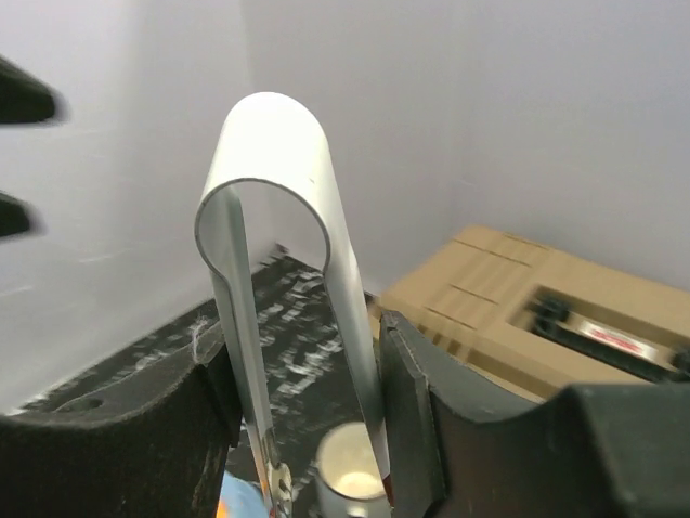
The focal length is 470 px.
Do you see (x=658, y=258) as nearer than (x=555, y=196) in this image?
Yes

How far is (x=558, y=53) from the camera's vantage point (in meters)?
0.530

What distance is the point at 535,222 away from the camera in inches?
24.57

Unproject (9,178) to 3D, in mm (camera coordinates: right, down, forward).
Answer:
(-431, -104, 592)

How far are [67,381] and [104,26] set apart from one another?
0.508m

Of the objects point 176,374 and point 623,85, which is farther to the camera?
point 623,85

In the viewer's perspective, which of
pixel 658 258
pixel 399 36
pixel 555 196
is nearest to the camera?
pixel 658 258

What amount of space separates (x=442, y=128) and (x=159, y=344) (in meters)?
0.544

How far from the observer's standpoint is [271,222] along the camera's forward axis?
98.4cm

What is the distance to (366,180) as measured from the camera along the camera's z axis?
30.63 inches

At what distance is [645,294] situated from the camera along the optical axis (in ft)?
1.540

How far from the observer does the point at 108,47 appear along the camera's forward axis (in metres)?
0.634

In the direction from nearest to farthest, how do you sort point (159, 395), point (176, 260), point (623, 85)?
point (159, 395) → point (623, 85) → point (176, 260)

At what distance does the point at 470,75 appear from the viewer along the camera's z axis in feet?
1.976

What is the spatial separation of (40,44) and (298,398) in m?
0.558

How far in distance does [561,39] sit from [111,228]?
2.173 ft

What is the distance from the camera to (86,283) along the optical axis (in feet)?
2.340

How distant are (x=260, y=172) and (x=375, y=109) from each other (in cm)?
68.5

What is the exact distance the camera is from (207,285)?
87.7cm

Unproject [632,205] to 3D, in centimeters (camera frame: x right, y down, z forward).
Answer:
(32.9, -6.2, 54.0)

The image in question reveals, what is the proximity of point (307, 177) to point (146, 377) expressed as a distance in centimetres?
5.1

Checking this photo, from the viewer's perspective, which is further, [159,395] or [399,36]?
[399,36]

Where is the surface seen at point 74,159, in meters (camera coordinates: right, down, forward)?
(-0.377, -0.138, 0.645)
